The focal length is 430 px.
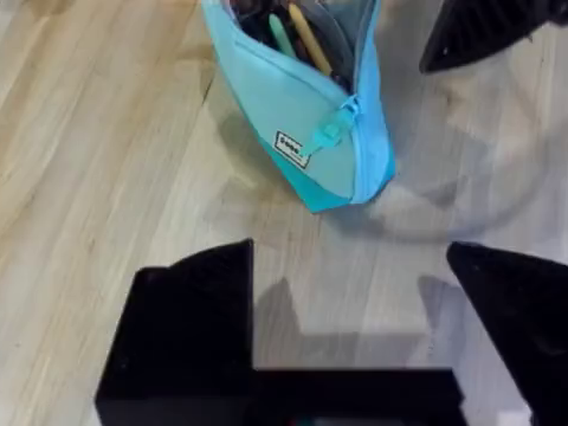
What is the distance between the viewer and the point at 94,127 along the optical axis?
0.414 meters

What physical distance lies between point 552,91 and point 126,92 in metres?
0.372

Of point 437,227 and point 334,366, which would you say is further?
point 437,227

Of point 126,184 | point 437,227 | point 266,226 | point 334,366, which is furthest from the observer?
point 126,184

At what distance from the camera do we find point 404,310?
0.310 m

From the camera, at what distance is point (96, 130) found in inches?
16.20

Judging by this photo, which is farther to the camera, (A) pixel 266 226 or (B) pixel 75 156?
(B) pixel 75 156

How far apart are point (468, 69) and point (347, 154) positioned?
154 mm

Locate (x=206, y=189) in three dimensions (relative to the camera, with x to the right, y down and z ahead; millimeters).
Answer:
(-67, -20, 369)

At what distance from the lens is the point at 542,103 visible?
34.6 centimetres

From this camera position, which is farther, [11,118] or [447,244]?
[11,118]

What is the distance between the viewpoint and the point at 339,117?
10.91 inches

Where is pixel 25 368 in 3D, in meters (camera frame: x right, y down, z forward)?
(-0.213, 0.128, 0.341)

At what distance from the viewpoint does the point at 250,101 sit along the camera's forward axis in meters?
0.329

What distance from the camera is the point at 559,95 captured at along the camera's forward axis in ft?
1.137

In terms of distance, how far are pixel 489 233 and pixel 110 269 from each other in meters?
0.299

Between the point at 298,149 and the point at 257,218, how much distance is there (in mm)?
69

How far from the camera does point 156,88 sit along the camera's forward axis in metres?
0.416

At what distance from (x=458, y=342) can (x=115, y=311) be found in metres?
0.260

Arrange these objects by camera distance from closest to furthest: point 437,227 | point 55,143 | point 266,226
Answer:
1. point 437,227
2. point 266,226
3. point 55,143

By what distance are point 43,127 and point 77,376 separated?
0.251 meters

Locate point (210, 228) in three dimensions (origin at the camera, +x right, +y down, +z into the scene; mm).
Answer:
(-62, 13, 356)

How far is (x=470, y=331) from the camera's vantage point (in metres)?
0.299
